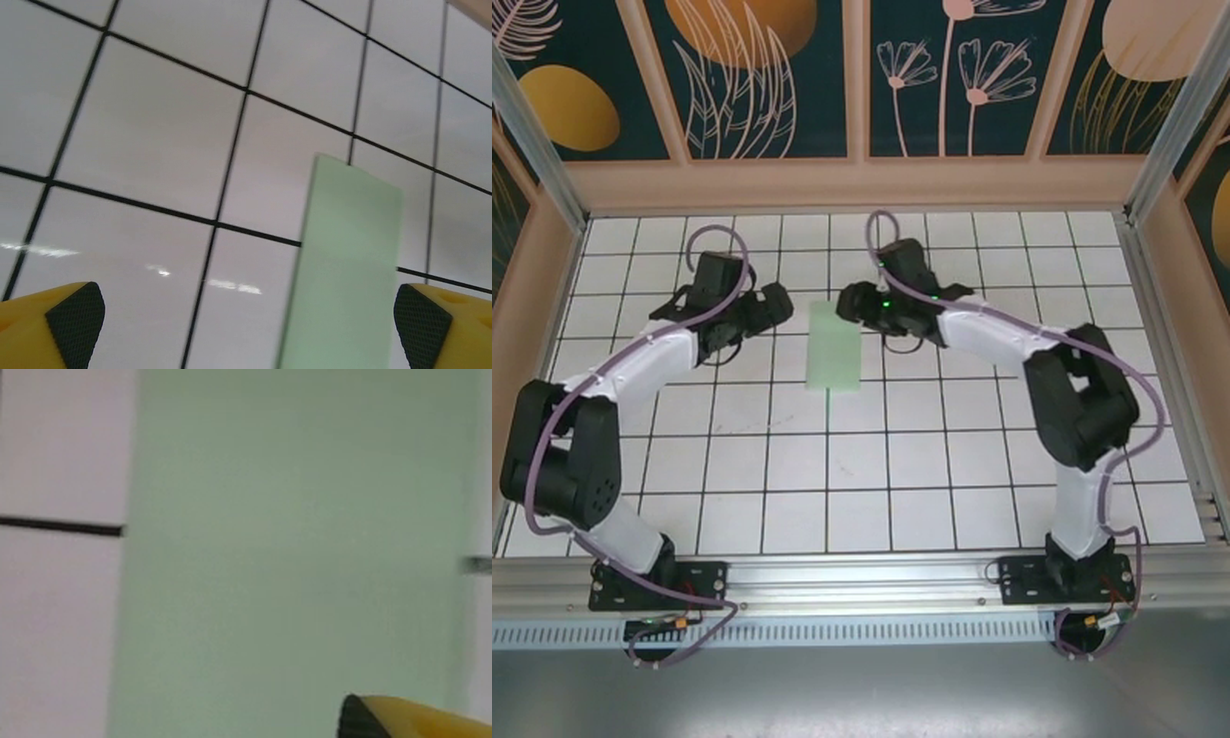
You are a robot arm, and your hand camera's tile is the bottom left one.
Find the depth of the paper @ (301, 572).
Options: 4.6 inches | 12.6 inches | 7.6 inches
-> 7.6 inches
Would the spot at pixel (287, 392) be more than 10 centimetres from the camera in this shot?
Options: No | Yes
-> Yes
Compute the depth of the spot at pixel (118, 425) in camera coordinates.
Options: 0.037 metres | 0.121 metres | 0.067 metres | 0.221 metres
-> 0.221 metres
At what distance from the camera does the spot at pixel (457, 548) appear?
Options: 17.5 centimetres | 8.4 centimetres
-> 17.5 centimetres
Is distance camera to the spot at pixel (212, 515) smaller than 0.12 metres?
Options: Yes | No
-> No
